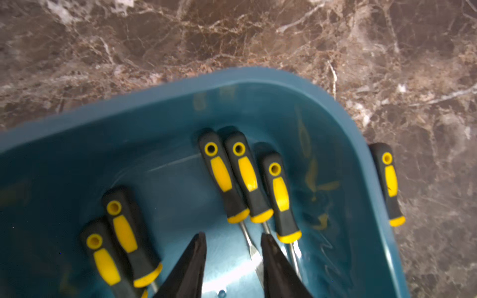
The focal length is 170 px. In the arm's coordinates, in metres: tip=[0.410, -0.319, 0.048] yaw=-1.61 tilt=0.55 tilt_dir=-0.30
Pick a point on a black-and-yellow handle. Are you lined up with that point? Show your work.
Black-and-yellow handle: at (381, 152)
Going straight down, the gripper lands at: (227, 223)
Offset right in the picture ≈ 0.117 m
Offset up in the picture ≈ 0.049 m
Picture right, in the arm's axes = (cos(yaw), sin(yaw)) = (cos(-1.61), sin(-1.61)) = (-0.039, -0.999)
Picture up, in the arm's axes = (-sin(yaw), cos(yaw)) = (0.999, -0.039)
Move = offset right · picture right + offset up · picture up = 0.117 · (-0.039, -0.999) + 0.049 · (0.999, -0.039) = (0.044, -0.119) m
Goal = tip + move = (0.410, -0.319) + (0.044, -0.119) = (0.454, -0.438) m
Length of the move = √(0.044² + (-0.119)²) = 0.127 m
Lined up (within 0.02 m)? 0.127 ≥ 0.02, so no
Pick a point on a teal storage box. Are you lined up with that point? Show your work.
Teal storage box: at (131, 153)
Going straight down, the gripper lands at: (227, 223)
Offset right in the picture ≈ -0.064 m
Offset up in the picture ≈ 0.049 m
Picture right, in the arm's axes = (cos(yaw), sin(yaw)) = (cos(-1.61), sin(-1.61)) = (-0.039, -0.999)
Picture up, in the arm's axes = (-sin(yaw), cos(yaw)) = (0.999, -0.039)
Move = offset right · picture right + offset up · picture up = -0.064 · (-0.039, -0.999) + 0.049 · (0.999, -0.039) = (0.051, 0.062) m
Goal = tip + move = (0.410, -0.319) + (0.051, 0.062) = (0.461, -0.257) m
Length of the move = √(0.051² + 0.062²) = 0.080 m
Lined up (within 0.02 m)? 0.080 ≥ 0.02, so no
